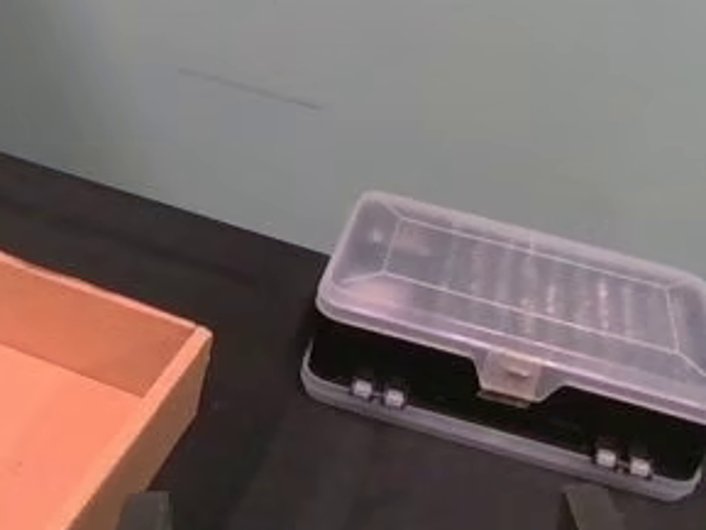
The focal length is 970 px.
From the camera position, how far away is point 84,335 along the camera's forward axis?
35.6cm

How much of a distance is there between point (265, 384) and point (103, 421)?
0.067m

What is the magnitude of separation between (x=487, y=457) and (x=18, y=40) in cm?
57.8

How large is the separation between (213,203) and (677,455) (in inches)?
20.16

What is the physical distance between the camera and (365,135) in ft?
2.414

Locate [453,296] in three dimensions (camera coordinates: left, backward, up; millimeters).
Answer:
(-38, -376, -12)

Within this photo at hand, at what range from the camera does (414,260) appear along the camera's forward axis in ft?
1.275

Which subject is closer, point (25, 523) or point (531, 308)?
point (25, 523)

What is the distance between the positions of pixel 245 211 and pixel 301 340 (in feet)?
1.315

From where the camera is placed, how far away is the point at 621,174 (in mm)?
698

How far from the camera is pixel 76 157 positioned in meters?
0.820

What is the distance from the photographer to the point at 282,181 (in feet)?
2.546

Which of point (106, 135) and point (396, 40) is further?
point (106, 135)

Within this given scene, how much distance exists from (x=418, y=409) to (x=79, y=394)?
128 millimetres

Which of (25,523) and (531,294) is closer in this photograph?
(25,523)

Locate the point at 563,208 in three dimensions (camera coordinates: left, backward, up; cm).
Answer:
(-15.5, -72.3, 4.3)

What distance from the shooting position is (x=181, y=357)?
1.068 ft

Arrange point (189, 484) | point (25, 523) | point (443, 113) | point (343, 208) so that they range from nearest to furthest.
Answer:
point (25, 523), point (189, 484), point (443, 113), point (343, 208)

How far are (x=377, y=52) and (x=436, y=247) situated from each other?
33.4 cm

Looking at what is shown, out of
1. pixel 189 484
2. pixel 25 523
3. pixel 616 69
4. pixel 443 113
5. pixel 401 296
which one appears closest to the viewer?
pixel 25 523

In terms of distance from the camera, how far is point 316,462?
35.7 centimetres

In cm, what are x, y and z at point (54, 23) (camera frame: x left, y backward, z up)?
(24.3, -75.7, 19.7)

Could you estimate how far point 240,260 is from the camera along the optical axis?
17.79 inches
